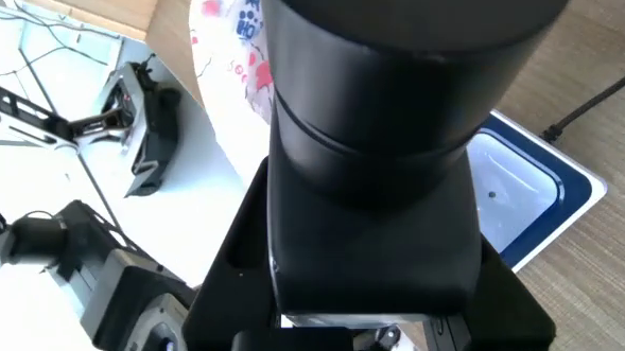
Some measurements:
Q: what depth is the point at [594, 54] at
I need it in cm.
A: About 24 cm
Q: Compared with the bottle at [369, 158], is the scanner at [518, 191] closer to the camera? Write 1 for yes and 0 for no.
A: 0
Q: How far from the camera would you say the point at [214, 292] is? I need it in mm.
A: About 76 mm
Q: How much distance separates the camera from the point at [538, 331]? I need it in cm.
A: About 7 cm
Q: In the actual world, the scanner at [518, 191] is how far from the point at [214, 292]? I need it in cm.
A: About 20 cm
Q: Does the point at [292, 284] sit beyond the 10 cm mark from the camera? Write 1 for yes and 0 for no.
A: 0
